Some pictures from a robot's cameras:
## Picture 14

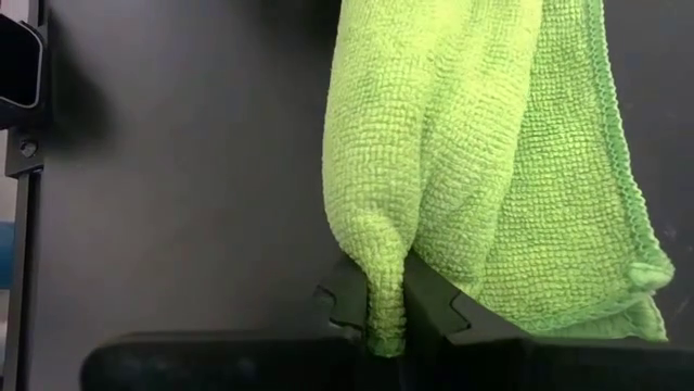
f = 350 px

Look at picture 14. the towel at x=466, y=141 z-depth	0.103 meters.
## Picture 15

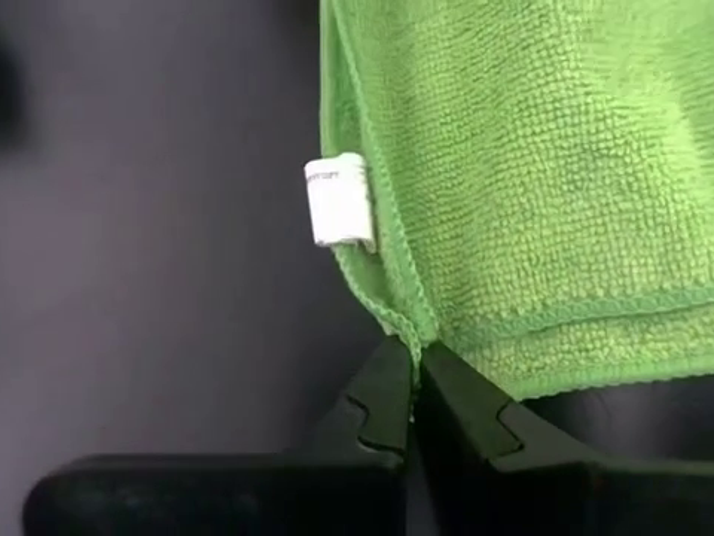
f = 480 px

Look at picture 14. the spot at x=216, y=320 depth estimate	0.117 meters.
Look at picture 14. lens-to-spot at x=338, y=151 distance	0.096 meters.
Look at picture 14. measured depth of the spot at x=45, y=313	0.132 meters.
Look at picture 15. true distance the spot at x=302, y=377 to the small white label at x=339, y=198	0.049 meters.
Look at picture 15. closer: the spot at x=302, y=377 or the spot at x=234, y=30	The spot at x=302, y=377.
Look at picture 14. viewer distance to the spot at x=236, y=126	0.134 meters.
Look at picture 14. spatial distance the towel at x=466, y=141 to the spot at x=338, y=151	0.038 meters.
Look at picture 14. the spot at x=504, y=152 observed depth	0.106 meters.
